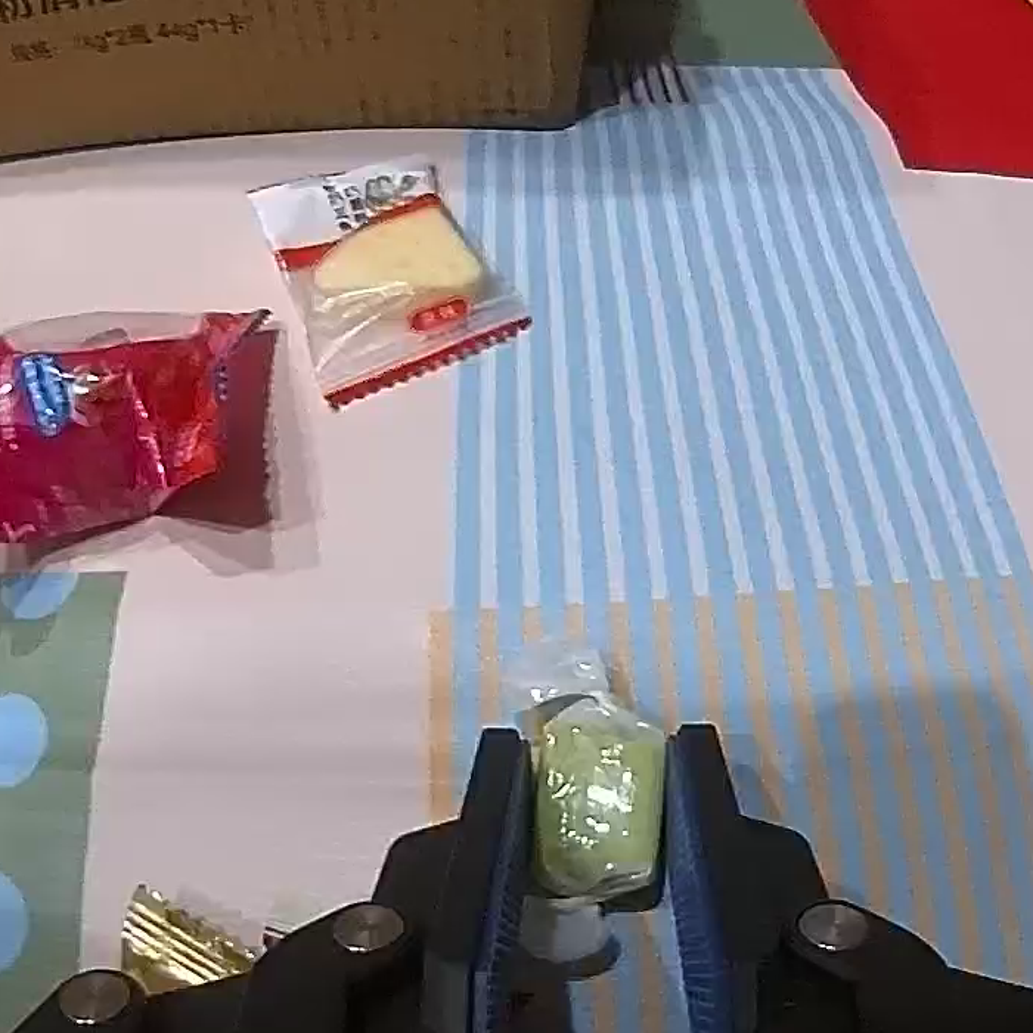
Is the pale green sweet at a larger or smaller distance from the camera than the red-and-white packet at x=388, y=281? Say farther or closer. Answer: Closer.
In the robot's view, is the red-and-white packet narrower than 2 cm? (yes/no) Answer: No.
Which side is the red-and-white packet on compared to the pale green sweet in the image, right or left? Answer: Left.
